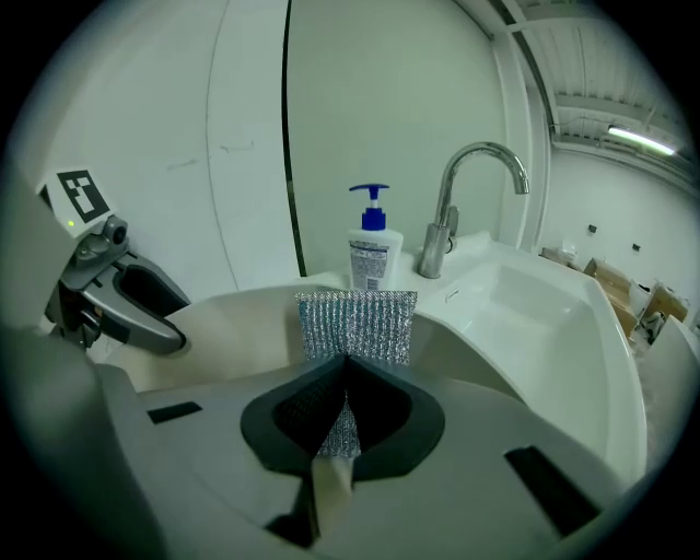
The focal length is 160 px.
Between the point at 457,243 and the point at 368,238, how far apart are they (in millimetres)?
391

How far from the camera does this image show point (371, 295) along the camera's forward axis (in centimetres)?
12.7

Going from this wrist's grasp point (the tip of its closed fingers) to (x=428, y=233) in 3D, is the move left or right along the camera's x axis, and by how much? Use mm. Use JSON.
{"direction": "right", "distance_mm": 161}

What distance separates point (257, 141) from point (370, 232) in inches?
7.13

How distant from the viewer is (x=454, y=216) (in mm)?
315

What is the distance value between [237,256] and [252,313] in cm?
8.8

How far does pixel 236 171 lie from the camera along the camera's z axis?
156mm

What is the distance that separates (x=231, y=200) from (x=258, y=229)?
1.98 inches

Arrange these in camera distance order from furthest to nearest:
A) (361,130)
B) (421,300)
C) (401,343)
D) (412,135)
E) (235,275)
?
(412,135) > (361,130) > (421,300) > (235,275) > (401,343)

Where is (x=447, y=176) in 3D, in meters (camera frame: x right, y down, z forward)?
(0.170, -0.176, 0.237)

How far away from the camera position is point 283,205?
0.202 metres

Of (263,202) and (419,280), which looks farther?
(419,280)

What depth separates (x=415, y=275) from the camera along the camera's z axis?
0.333 metres

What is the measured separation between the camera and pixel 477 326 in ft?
1.164

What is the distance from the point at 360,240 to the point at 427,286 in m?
0.178

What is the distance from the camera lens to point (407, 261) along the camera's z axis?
0.338m

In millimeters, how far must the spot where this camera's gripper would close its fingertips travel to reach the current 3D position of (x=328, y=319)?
31

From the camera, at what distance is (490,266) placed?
39.6 cm

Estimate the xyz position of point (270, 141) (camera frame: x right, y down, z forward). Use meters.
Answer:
(-0.098, -0.169, 0.159)

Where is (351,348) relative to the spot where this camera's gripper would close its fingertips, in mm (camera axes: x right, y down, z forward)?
(8, 2, 16)

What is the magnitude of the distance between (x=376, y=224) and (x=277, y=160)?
15.2cm

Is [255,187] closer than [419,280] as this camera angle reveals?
Yes

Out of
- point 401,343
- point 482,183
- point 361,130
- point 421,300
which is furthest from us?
point 482,183

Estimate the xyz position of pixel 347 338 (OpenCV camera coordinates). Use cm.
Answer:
(-0.2, 4.8, 12.5)

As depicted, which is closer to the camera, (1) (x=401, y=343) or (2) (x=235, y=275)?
(1) (x=401, y=343)

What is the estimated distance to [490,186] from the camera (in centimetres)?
78.3
